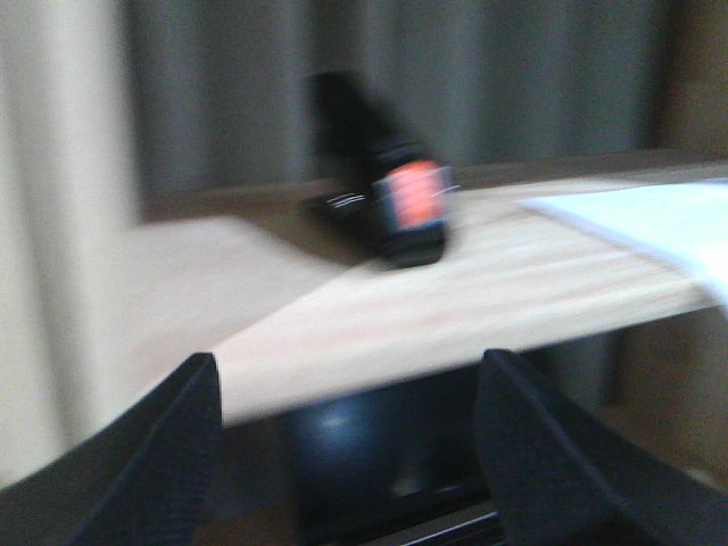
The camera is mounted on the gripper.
Q: Tell me how much farther the gripper must advance to line up with the paper seen at x=686, y=239. Give it in centimetres. Answer in JSON.
A: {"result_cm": 19.1}
Q: how much left or right till im lined up with the paper seen at x=686, y=239
Give it in centimetres. Answer in JSON. Positive means left.
A: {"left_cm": -19.0}
